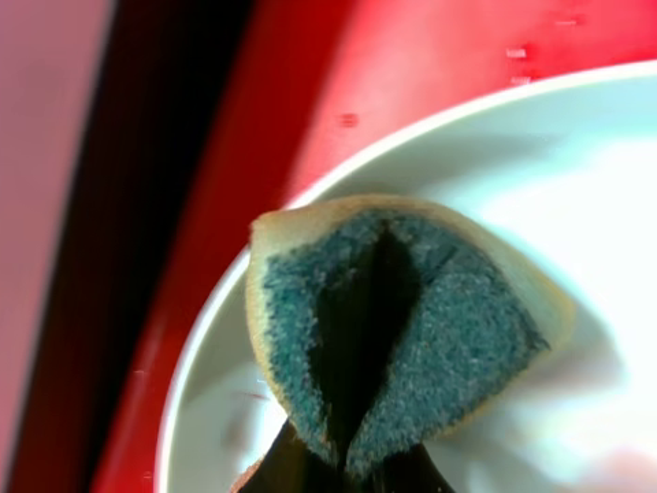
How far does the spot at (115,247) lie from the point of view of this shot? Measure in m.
0.133
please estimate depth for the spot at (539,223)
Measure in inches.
3.1
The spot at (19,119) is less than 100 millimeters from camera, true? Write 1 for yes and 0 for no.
0
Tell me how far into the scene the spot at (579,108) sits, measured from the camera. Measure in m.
0.067
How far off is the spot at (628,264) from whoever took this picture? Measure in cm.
7.3
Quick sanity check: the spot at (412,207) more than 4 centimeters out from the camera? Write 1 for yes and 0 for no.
1
